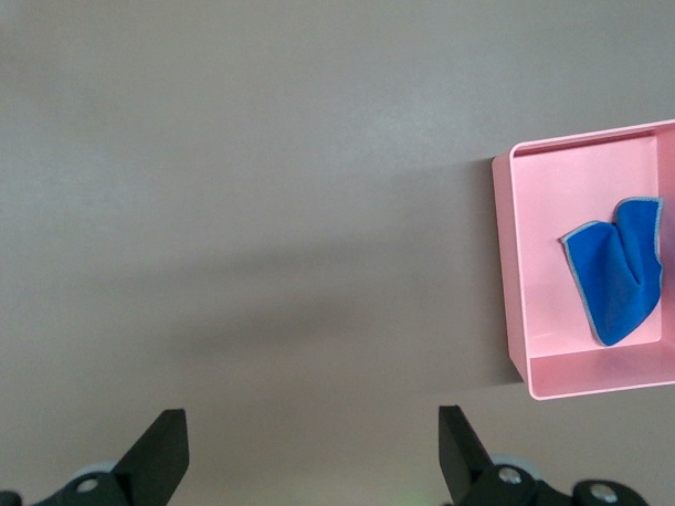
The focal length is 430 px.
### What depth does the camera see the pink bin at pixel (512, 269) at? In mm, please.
546mm

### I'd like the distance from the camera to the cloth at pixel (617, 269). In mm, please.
560mm

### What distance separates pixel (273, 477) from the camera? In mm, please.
686mm

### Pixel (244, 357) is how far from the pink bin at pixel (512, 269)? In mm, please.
406mm

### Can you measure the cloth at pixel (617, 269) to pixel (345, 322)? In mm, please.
377mm

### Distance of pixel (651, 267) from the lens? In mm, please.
573mm

